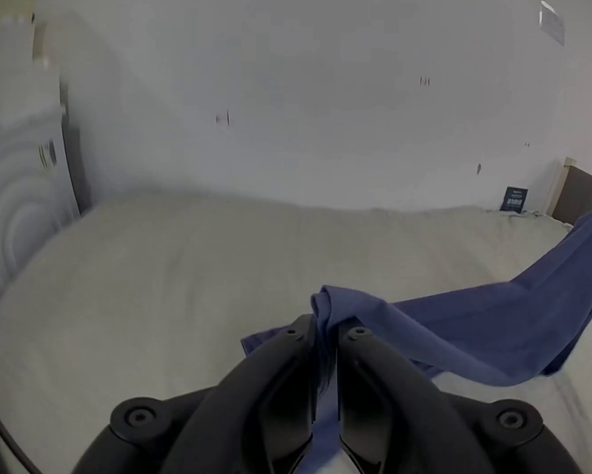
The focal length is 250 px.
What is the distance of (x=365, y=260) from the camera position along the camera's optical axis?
58.7 centimetres

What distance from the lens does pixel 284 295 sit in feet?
1.58

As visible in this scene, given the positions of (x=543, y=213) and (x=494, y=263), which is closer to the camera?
(x=494, y=263)

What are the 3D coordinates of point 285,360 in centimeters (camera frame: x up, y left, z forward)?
(-4.1, 0.4, 7.9)

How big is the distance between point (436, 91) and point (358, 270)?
0.66 metres

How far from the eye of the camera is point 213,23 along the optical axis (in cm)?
55.9

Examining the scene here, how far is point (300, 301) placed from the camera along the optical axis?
47.0 centimetres

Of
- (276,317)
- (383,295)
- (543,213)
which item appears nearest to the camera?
(276,317)

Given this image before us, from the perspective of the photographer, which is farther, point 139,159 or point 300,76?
point 139,159

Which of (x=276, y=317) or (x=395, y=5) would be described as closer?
(x=276, y=317)

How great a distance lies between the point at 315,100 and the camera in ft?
2.30

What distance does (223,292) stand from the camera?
18.53 inches

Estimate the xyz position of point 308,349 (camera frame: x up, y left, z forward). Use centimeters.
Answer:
(-4.2, -0.4, 8.9)

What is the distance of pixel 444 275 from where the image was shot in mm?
542

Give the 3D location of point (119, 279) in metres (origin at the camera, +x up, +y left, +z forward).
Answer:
(-0.098, 0.368, 0.450)

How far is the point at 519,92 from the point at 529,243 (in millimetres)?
626

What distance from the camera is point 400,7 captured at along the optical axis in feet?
1.71

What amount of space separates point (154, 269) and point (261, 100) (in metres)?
0.56

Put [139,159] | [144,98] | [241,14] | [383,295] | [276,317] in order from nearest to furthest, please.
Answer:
[276,317]
[383,295]
[241,14]
[144,98]
[139,159]

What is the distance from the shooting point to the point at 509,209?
0.93m

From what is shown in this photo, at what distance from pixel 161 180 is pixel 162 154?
94 mm

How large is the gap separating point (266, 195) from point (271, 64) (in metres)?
0.43

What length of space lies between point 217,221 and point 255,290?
0.28 m
